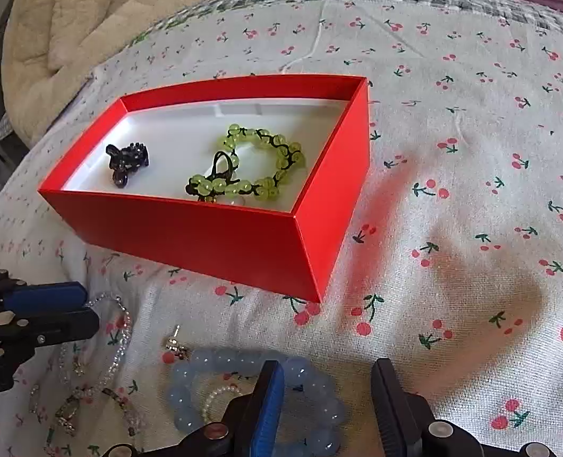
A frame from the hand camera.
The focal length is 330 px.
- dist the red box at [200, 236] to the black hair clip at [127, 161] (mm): 76
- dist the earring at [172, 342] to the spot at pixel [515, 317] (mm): 149
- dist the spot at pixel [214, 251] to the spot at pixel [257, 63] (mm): 212
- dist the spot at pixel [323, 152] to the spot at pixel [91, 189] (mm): 149
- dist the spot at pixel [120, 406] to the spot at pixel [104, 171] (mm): 138
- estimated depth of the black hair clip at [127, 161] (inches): 6.4
